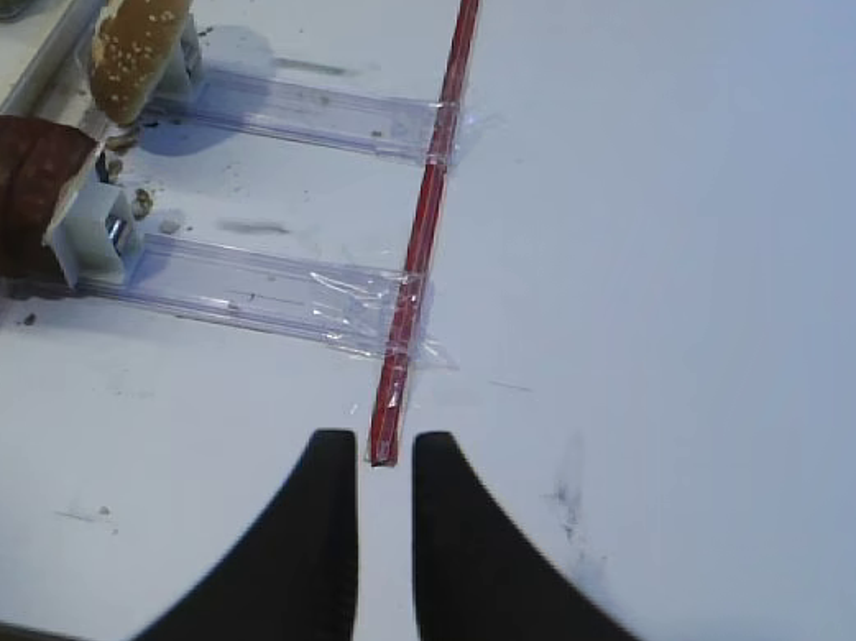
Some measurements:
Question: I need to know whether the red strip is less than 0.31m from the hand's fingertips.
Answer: Yes.

